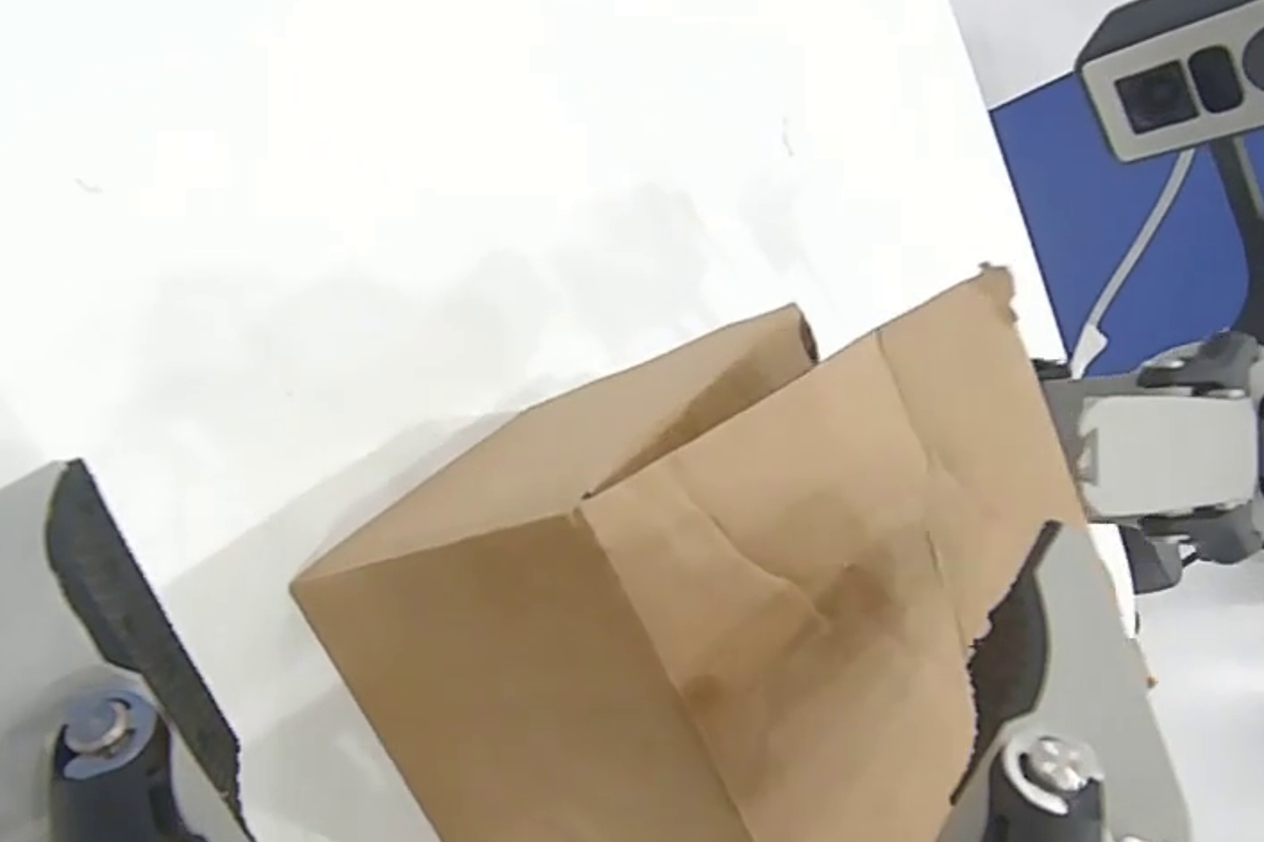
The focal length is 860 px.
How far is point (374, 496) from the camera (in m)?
0.185
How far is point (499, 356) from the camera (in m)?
0.219
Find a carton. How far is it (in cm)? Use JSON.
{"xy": [633, 674], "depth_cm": 11.6}
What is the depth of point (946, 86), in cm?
50.3
